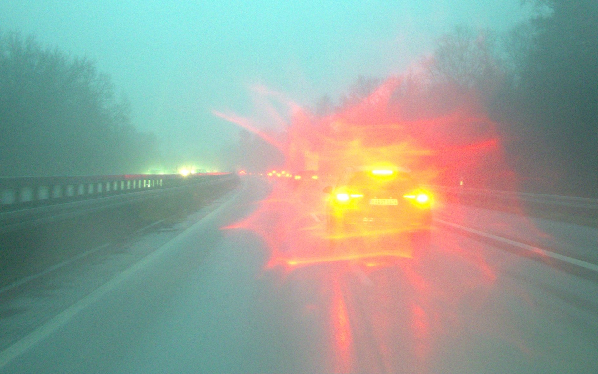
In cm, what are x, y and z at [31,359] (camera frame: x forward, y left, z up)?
(900, 224, -147)

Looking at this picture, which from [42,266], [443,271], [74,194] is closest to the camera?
[42,266]

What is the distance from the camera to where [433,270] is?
705 inches

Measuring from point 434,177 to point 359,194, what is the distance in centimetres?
130

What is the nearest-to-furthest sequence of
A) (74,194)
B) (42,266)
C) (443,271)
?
1. (42,266)
2. (443,271)
3. (74,194)

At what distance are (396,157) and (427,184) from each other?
2.31 ft

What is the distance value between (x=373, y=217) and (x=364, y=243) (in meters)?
0.47

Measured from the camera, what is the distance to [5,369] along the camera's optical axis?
8445 millimetres

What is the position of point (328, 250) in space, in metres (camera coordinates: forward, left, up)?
(18.08, -0.53, -1.14)

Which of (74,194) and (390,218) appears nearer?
(390,218)

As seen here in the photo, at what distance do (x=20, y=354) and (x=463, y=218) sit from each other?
33.8 ft

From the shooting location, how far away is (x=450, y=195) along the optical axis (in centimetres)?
1799

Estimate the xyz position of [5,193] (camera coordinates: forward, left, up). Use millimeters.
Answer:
(16836, 4595, -160)

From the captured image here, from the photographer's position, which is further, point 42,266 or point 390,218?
point 390,218

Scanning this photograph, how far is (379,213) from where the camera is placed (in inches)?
709

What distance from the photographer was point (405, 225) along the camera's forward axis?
1793 cm

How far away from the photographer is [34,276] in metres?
13.9

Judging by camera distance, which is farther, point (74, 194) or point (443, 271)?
point (74, 194)

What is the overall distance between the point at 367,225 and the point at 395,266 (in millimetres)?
834

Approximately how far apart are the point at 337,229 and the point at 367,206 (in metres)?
0.64

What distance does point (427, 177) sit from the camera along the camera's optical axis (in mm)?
17917

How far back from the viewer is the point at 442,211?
1798cm

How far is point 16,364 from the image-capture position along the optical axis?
849 cm
